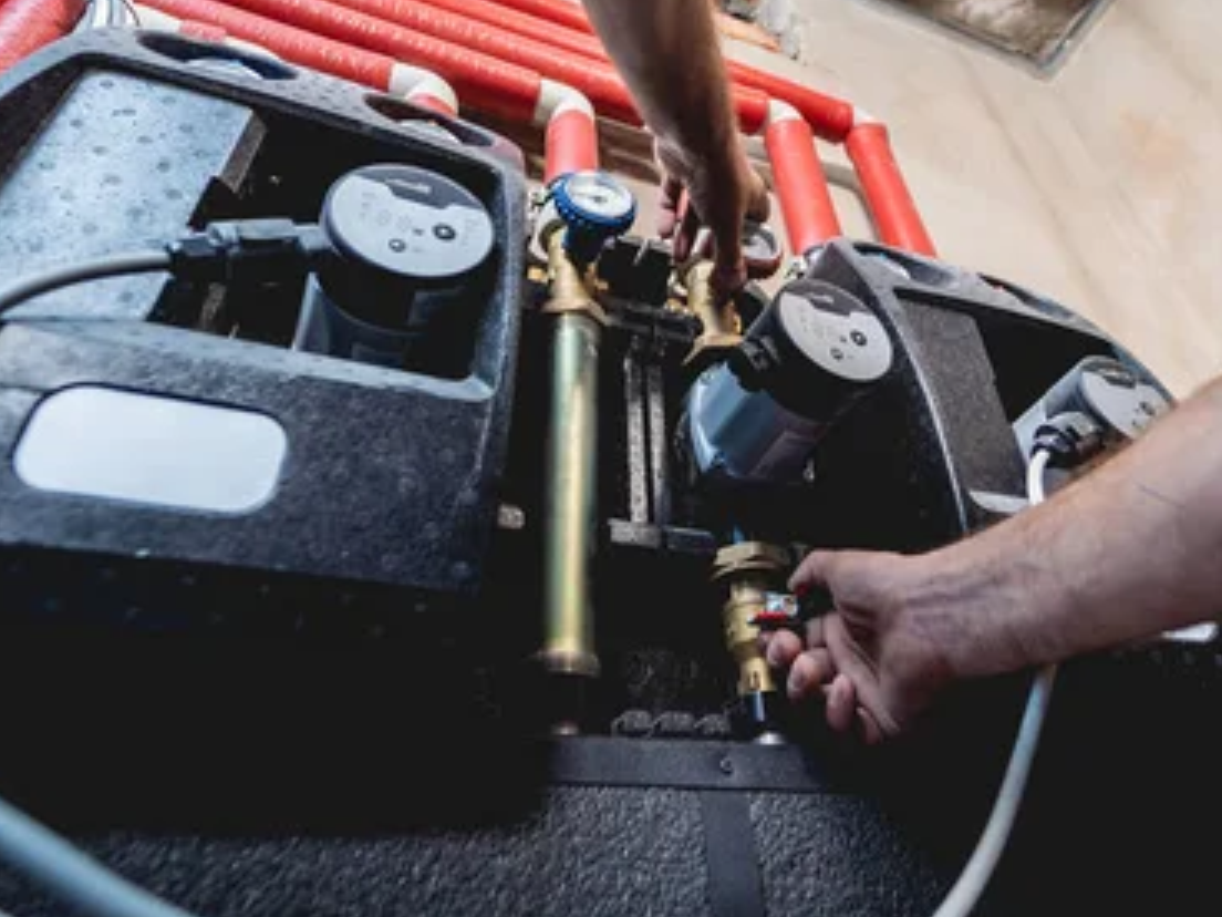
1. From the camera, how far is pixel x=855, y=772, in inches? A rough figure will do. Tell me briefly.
In this image, the depth of pixel x=855, y=772 is roughly 18 inches.
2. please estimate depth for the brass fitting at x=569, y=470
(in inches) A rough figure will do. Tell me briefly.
Seen from the camera, the brass fitting at x=569, y=470 lies at a depth of 20 inches.
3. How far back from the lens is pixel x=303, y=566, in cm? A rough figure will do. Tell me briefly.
The estimated depth of pixel x=303, y=566 from the camera is 36 centimetres.
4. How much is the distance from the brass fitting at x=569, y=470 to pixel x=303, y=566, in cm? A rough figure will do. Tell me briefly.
Between the brass fitting at x=569, y=470 and pixel x=303, y=566, the distance is 17 centimetres.
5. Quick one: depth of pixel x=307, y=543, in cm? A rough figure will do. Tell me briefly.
From the lens, pixel x=307, y=543 is about 36 centimetres away.
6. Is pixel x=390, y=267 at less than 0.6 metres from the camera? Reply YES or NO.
YES
